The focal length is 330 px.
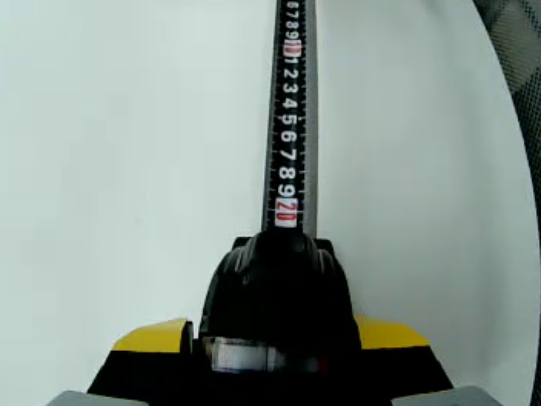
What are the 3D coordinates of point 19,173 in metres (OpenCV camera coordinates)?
(-0.182, -0.015, 0.185)

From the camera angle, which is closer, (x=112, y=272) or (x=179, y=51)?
(x=112, y=272)

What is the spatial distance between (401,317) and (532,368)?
0.108 m

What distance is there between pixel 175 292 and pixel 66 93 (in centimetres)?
16.5

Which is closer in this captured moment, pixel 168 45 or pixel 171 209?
pixel 171 209

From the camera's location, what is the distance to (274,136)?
17.9cm

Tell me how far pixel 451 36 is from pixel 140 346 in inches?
10.42

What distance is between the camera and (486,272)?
0.510 ft

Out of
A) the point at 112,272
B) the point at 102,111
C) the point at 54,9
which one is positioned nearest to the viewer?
the point at 112,272

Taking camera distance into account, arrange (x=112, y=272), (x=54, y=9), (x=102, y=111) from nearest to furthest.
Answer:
1. (x=112, y=272)
2. (x=102, y=111)
3. (x=54, y=9)

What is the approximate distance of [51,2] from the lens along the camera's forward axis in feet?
0.761

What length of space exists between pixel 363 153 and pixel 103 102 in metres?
0.171

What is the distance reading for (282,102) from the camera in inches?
7.21

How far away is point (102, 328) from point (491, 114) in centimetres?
27.6

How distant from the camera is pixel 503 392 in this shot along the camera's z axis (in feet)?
0.446

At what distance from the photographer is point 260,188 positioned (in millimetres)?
174

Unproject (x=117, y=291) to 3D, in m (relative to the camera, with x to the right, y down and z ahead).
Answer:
(-0.085, 0.051, 0.164)

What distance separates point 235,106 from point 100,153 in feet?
0.297

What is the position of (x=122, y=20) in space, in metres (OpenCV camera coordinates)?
(-0.122, -0.141, 0.213)

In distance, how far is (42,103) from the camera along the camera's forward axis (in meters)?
0.198

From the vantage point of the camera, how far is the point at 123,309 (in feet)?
0.530

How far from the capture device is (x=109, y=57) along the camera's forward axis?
204 millimetres
